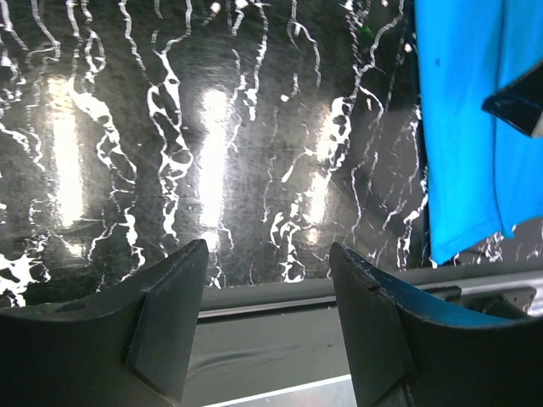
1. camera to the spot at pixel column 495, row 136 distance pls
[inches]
Estimated at 15.5 in.
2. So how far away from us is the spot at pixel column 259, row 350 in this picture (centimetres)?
Around 39.5 cm.
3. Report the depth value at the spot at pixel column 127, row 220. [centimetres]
I'd estimate 29.0 cm.
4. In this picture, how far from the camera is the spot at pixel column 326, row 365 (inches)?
It's about 17.4 in away.
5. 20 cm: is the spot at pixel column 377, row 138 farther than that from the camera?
yes
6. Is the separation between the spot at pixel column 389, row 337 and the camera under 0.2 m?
yes
